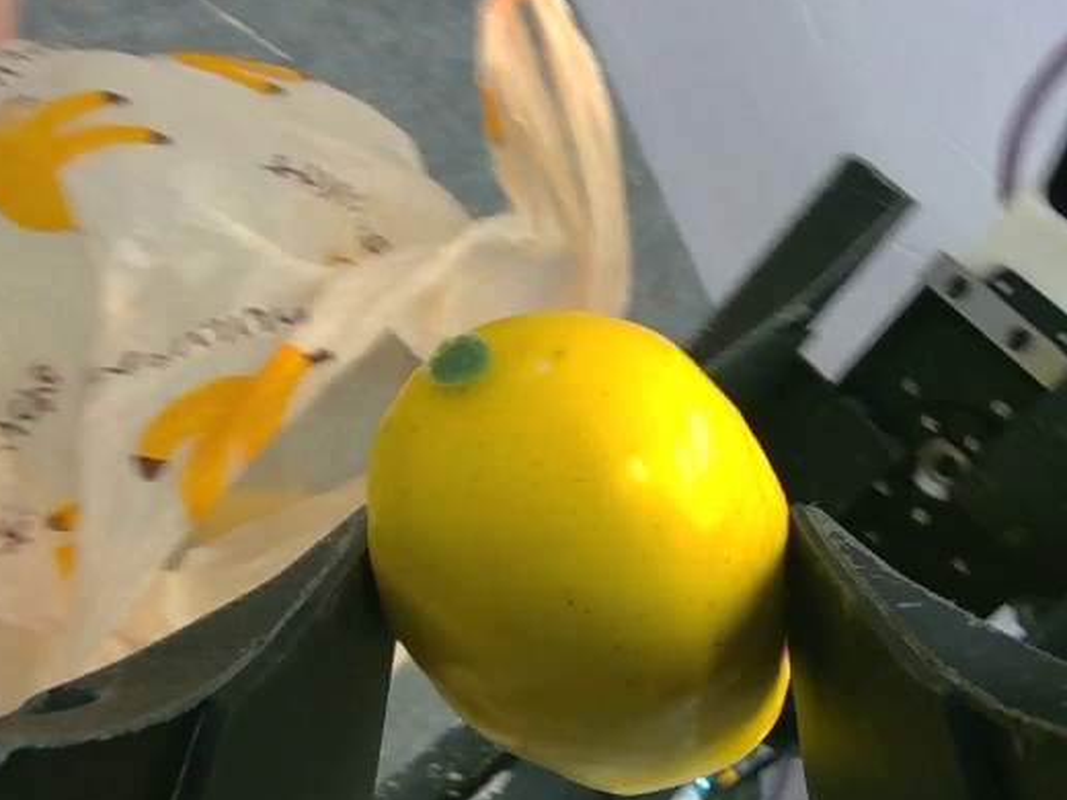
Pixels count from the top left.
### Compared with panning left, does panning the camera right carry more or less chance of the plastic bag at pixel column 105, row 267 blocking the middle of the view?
Less.

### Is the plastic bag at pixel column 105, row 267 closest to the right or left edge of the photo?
Left.

